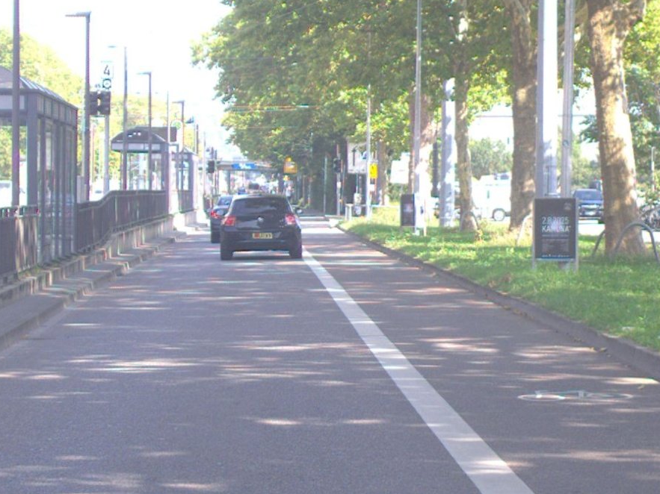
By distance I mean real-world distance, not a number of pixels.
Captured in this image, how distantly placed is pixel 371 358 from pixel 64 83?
18.6 metres

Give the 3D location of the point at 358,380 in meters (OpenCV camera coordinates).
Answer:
(0.22, 1.01, 19.65)

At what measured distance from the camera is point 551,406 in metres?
17.3

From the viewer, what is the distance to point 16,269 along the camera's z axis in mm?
29987

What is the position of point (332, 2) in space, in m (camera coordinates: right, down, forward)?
(0.09, -6.99, 73.58)

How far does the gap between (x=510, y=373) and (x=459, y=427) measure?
4.39 metres

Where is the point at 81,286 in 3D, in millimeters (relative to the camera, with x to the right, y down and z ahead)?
(-3469, 549, 35661)

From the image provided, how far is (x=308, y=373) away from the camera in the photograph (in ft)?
67.5

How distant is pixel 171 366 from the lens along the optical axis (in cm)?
2170

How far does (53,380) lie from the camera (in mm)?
19933

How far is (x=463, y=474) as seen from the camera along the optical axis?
529 inches

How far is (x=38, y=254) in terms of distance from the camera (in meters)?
33.0

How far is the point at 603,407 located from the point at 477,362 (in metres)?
4.43

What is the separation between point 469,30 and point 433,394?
53.6m

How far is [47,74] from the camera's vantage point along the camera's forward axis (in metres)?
38.1

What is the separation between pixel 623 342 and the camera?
2291 centimetres
